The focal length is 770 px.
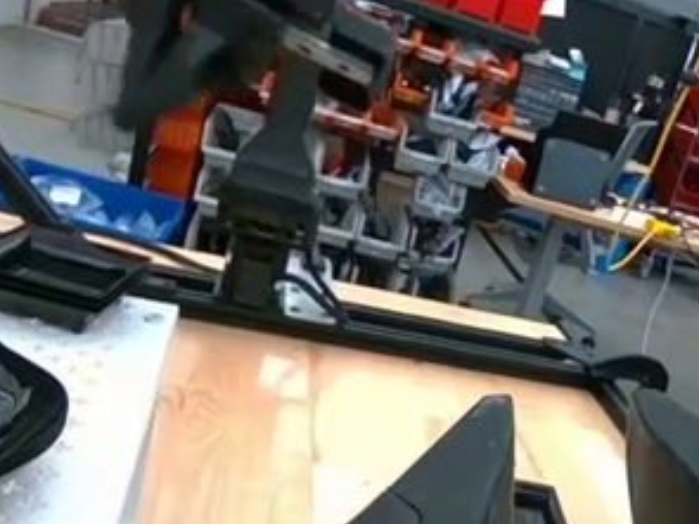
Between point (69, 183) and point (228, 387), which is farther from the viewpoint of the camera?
point (69, 183)

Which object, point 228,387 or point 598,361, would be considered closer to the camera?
point 228,387

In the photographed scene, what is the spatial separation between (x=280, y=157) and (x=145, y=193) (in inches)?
75.08

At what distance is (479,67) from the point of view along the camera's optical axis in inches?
91.28

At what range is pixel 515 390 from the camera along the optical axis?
749 mm

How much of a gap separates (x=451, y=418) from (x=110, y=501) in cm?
43.7

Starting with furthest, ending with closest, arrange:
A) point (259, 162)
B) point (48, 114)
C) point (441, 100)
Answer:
point (48, 114), point (441, 100), point (259, 162)

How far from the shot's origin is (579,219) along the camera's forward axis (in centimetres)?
239.9

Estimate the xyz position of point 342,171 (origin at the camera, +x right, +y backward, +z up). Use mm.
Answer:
(-10, -2433, 277)

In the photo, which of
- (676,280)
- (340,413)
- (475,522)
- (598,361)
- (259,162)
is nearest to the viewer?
(475,522)

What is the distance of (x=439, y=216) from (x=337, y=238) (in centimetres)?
32.2

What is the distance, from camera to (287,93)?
2.366 ft

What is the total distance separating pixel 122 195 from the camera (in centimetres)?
253.1

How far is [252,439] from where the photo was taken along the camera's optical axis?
1.846 feet

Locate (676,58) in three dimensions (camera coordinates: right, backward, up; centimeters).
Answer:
(197.5, -440.1, 124.1)

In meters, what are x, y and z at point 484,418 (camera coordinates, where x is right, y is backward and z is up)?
(0.017, -0.091, -0.019)

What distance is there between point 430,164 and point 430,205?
5.14 inches

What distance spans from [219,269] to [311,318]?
134 mm

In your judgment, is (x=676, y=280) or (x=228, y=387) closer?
(x=228, y=387)

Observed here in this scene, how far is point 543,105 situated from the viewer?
246.7cm

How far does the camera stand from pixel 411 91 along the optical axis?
2.336 meters

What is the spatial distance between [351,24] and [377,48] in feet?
0.052

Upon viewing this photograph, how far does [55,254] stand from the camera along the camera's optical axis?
375 millimetres
